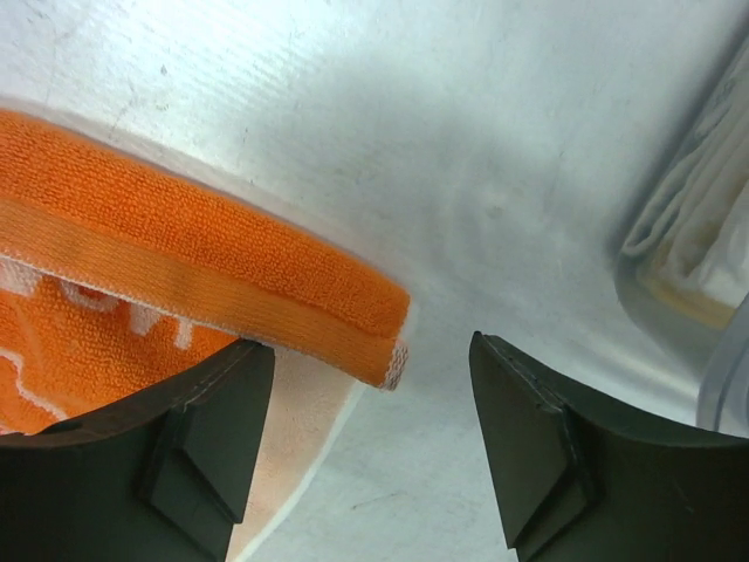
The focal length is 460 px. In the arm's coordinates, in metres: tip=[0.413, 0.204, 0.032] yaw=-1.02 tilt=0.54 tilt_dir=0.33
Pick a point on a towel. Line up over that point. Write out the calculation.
Towel: pixel (136, 269)
Spot straight below the gripper: (363, 337)
Offset right in the image ≈ -0.062 m
Offset up in the image ≈ 0.029 m
Image right, in the arm's axes = (cos(yaw), sin(yaw)) = (cos(-1.02), sin(-1.02)) = (0.523, -0.852)
Image up, in the arm's axes = (-sin(yaw), cos(yaw)) = (0.852, 0.523)
Move = offset right · image right + offset up · image up = -0.062 · (0.523, -0.852) + 0.029 · (0.852, 0.523) = (-0.008, 0.068) m
Target = tip + move = (0.413, 0.204) + (-0.008, 0.068) = (0.405, 0.272) m
Length of the move = √((-0.008)² + 0.068²) = 0.068 m
Already lined up (within 0.02 m)? 0.068 ≥ 0.02, so no
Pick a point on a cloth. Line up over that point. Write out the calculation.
Cloth: pixel (691, 231)
Spot straight below the gripper: (363, 337)
Offset right in the image ≈ 0.101 m
Offset up in the image ≈ 0.036 m
Image right, in the arm's axes = (cos(yaw), sin(yaw)) = (cos(-1.02), sin(-1.02)) = (0.523, -0.852)
Image up, in the arm's axes = (-sin(yaw), cos(yaw)) = (0.852, 0.523)
Move = offset right · image right + offset up · image up = 0.101 · (0.523, -0.852) + 0.036 · (0.852, 0.523) = (0.083, -0.067) m
Target = tip + move = (0.413, 0.204) + (0.083, -0.067) = (0.496, 0.137) m
Length of the move = √(0.083² + (-0.067)²) = 0.107 m
Already lined up (within 0.02 m)? 0.107 ≥ 0.02, so no
